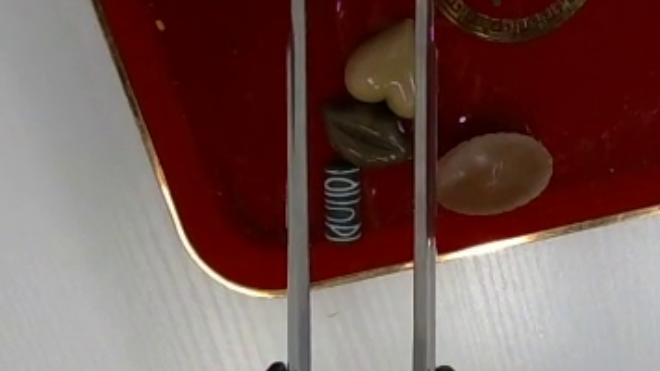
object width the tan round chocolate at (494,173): 0.024 m
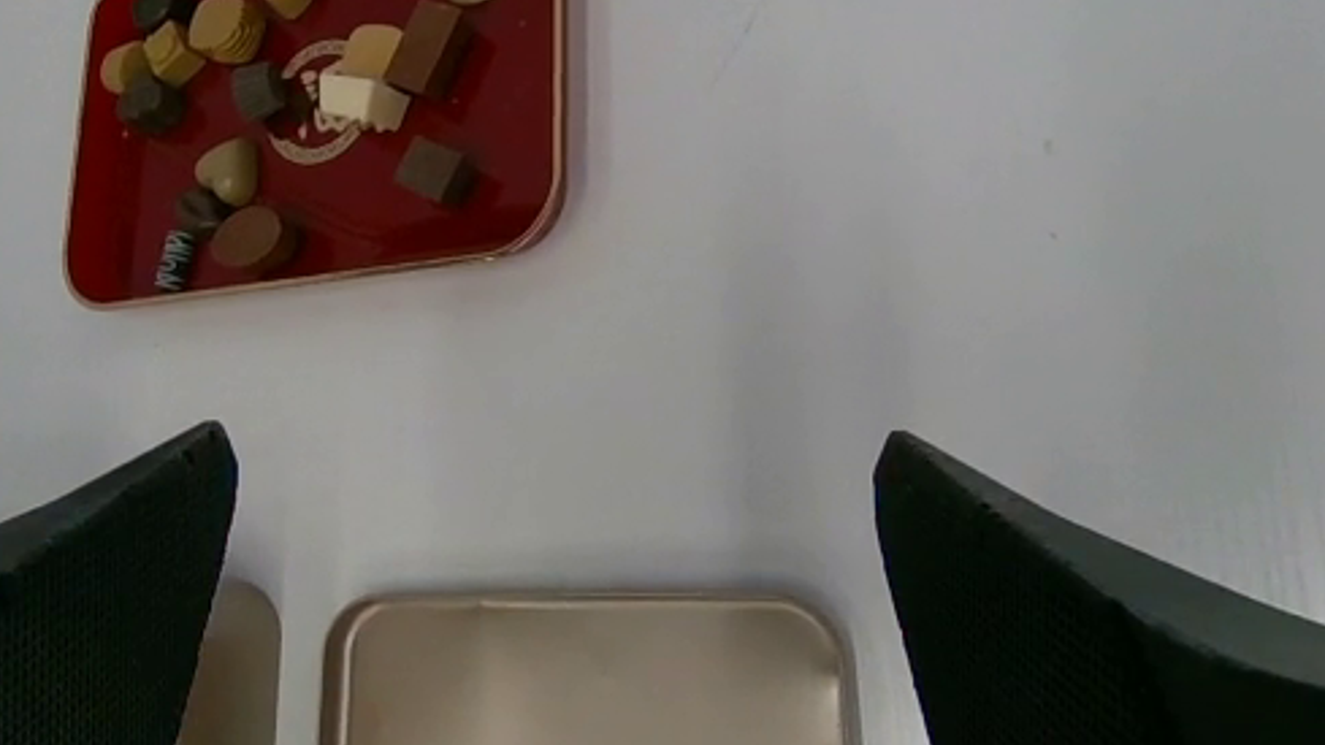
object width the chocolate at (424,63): 0.025 m
